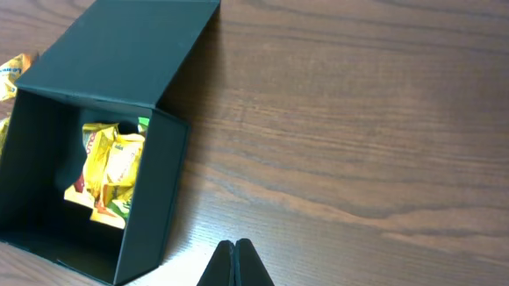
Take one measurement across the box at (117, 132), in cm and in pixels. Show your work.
Physical span ~ 21.1 cm
Edge pixels: (13, 109), (184, 147)
Span in pixels = sqrt((184 - 13)**2 + (147 - 109)**2) = 175 px
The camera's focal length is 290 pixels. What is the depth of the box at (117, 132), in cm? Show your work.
Distance from the camera = focal length * physical span / span in pixels = 290 * 21.1 / 175 = 35.0 cm
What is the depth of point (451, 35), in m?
0.285
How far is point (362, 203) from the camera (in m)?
0.291
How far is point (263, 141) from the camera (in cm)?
32.9
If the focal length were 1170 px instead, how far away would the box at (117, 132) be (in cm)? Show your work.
Distance from the camera = focal length * physical span / span in pixels = 1170 * 21.1 / 175 = 141.1 cm
